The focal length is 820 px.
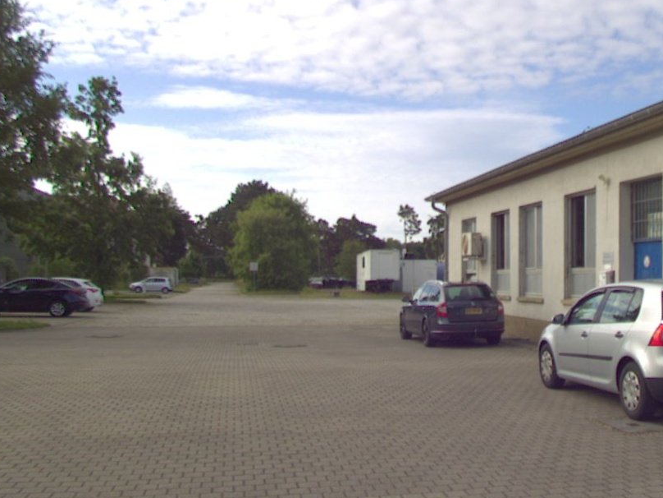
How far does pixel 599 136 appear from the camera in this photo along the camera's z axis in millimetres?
14594

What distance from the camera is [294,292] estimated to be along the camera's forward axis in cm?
8017

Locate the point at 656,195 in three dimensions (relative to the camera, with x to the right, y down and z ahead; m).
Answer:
(5.74, -0.91, 13.97)

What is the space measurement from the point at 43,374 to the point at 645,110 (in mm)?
10597

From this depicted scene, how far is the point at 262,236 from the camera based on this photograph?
3177 inches

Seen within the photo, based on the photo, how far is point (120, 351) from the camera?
64.6 feet

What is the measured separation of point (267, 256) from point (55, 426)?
7179cm

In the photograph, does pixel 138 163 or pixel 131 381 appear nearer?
pixel 131 381

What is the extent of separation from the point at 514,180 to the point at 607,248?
531 centimetres

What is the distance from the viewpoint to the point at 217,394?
11.2 metres

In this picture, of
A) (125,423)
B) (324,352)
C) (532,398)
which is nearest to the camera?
(125,423)

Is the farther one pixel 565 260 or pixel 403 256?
pixel 403 256

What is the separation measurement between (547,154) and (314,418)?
9780 mm

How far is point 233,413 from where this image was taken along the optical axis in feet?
31.5

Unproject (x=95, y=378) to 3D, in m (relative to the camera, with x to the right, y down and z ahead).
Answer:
(-3.61, 1.96, 13.02)

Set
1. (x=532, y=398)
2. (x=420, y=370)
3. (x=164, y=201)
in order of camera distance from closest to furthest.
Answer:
(x=532, y=398) < (x=420, y=370) < (x=164, y=201)

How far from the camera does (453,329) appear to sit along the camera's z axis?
17433 mm

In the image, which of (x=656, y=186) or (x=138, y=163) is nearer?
(x=656, y=186)

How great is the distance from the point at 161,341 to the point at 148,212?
30904 mm

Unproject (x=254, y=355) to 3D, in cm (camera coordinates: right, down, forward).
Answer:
(-170, 234, 1869)

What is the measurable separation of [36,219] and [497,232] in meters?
13.3

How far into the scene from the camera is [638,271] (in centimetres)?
1484

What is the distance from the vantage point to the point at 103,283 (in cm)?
5293
